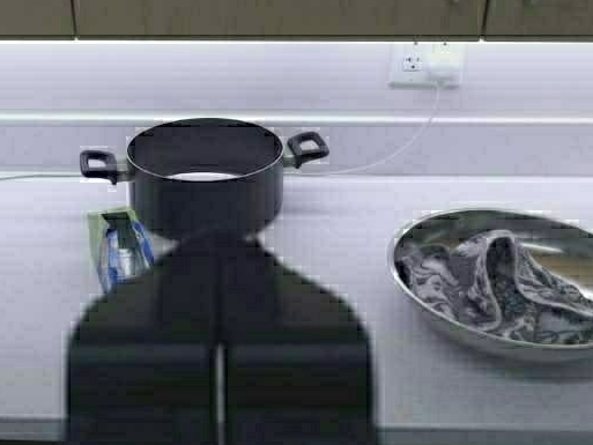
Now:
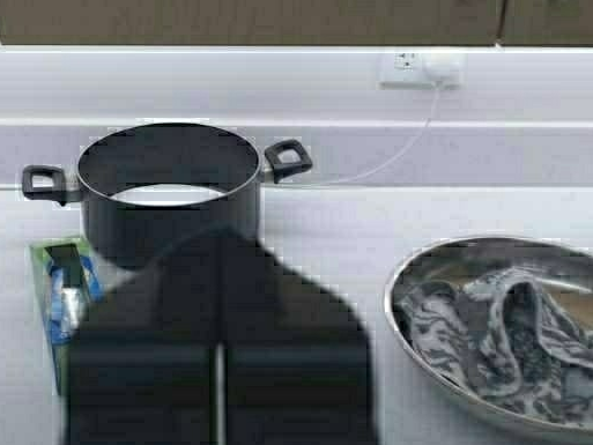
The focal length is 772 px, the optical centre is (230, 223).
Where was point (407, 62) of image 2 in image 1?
[413, 66]
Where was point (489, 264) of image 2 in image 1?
[478, 230]
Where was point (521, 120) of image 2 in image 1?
[513, 117]
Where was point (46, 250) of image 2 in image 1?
[102, 216]
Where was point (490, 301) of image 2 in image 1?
[477, 255]
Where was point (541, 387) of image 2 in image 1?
[517, 322]
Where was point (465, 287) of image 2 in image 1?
[457, 248]
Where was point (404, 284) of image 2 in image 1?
[405, 248]
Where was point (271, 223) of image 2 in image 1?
[290, 203]
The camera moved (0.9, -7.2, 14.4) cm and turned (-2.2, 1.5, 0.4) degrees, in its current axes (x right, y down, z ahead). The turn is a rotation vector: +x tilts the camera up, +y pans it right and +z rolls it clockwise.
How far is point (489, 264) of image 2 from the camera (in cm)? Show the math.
Same point in image 1: (478, 230)
Lens distortion: small
Corrected for the turn = (478, 230) rotated by (2.2, -1.5, -0.4) degrees = (456, 199)
Parallax in y = 199 - 264 = -65 px
Pixels from centre = 199 - 223 = -24 px
Depth = (focal length * move down - pixels from centre * move ahead) / parallax = (772 * (-7.2) - (-24) * 14.4) / (-65) = (-5558.4 - (-345.6)) / (-65) = -5212.8 / (-65) = 80.2 cm
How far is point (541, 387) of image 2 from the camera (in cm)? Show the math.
Same point in image 1: (517, 322)
Lens distortion: small
Corrected for the turn = (517, 322) rotated by (2.2, -1.5, -0.4) degrees = (494, 289)
Parallax in y = 289 - 387 = -98 px
Pixels from centre = 289 - 223 = 66 px
Depth = (focal length * move down - pixels from centre * move ahead) / parallax = (772 * (-7.2) - 66 * 14.4) / (-98) = (-5558.4 - 950.4) / (-98) = -6508.8 / (-98) = 66.4 cm
